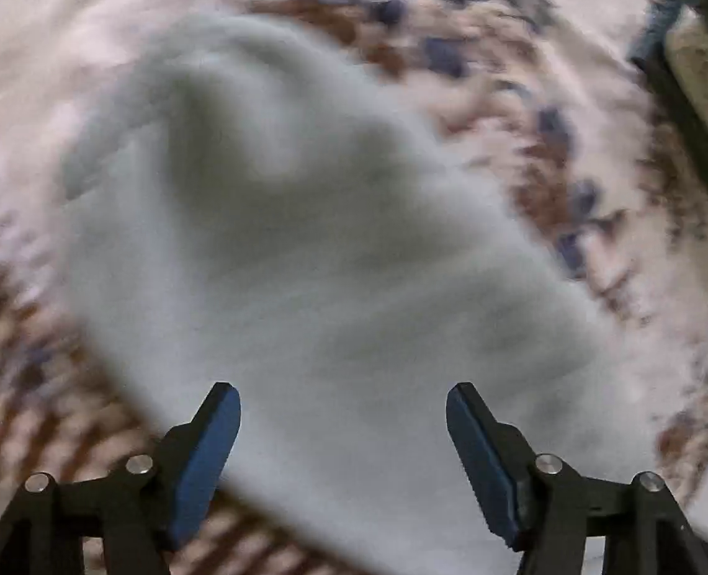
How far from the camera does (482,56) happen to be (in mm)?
226

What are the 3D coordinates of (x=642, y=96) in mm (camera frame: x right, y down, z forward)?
(309, -202, 275)

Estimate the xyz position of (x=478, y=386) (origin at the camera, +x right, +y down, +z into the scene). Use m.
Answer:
(0.082, 0.065, 0.234)

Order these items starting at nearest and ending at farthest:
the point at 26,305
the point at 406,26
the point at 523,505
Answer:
the point at 523,505 → the point at 26,305 → the point at 406,26

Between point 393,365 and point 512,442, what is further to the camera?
point 393,365

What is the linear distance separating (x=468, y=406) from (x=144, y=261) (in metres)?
0.186

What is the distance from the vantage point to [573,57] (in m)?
0.248

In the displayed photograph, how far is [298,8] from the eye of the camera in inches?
8.28

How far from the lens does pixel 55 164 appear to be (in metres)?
0.178

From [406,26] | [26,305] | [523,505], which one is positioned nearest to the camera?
[523,505]

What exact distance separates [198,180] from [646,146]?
0.397 metres

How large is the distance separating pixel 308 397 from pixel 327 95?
0.581ft

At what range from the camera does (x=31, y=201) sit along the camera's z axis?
6.83 inches

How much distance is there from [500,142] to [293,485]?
262mm

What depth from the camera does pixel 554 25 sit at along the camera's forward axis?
245mm

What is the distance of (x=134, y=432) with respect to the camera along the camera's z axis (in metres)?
0.192

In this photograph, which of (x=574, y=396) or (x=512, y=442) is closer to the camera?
(x=512, y=442)

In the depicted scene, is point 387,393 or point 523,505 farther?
point 387,393

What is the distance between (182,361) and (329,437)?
0.319 feet

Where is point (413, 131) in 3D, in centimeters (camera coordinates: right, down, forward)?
(3.6, -9.3, 21.1)

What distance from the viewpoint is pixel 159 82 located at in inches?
7.64

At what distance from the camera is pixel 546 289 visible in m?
0.244

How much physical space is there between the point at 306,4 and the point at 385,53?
0.071m
